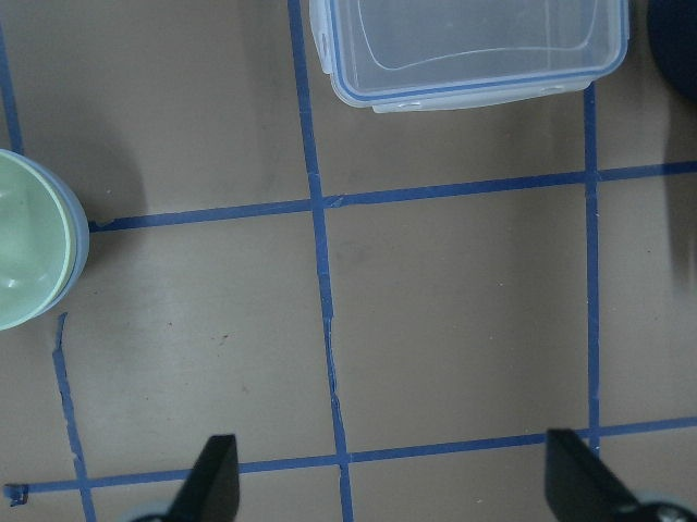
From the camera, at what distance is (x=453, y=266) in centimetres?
44.2

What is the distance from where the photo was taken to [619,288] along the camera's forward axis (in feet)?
1.48

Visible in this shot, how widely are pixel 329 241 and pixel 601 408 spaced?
298mm

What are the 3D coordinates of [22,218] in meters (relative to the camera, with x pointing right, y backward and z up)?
(-0.271, -0.417, 0.037)

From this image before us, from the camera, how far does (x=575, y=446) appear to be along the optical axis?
0.13m

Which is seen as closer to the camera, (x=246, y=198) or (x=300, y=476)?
(x=246, y=198)

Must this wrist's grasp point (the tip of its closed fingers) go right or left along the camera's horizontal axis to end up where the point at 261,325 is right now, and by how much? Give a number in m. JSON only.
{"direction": "left", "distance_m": 0.090}

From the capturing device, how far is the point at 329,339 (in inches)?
17.82

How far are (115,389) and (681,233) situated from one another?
0.52 meters

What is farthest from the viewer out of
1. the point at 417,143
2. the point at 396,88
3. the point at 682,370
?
the point at 682,370

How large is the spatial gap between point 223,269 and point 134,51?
0.627 feet

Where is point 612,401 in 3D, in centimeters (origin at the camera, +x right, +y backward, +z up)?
(24.4, -47.0, -13.0)

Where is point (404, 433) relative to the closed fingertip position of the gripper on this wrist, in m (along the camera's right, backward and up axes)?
(0.039, -0.310, -0.101)

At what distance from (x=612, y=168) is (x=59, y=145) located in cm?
46.8

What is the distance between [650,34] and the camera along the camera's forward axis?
41.2 cm

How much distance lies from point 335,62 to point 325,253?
0.529 ft

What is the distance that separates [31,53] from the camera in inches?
16.06

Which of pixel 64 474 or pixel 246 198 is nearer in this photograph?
pixel 246 198

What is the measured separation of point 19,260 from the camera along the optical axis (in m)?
0.43

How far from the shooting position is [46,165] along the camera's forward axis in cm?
42.5

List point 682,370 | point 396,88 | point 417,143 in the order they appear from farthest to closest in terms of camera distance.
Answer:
point 682,370
point 417,143
point 396,88

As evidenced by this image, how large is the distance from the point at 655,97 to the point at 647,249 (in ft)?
0.42

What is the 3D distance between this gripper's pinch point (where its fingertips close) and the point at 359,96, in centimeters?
25.0

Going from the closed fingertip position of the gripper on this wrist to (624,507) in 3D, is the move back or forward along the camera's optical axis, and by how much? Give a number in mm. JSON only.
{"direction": "back", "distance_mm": 52}

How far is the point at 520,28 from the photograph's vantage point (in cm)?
34.4

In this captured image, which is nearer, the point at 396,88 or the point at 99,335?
the point at 396,88

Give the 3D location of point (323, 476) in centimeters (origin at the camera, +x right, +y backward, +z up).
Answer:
(-2.5, -47.7, -20.2)
